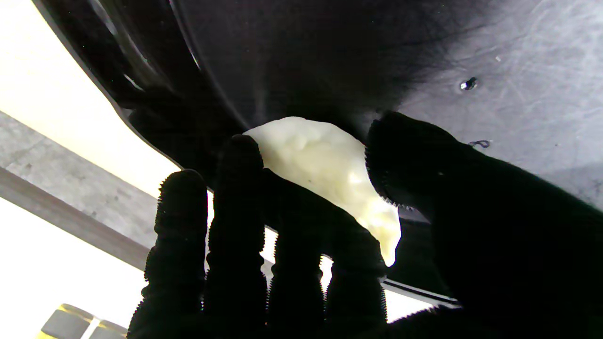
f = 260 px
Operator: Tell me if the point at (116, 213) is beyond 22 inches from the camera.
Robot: No.
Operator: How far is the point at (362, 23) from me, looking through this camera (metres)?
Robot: 0.073
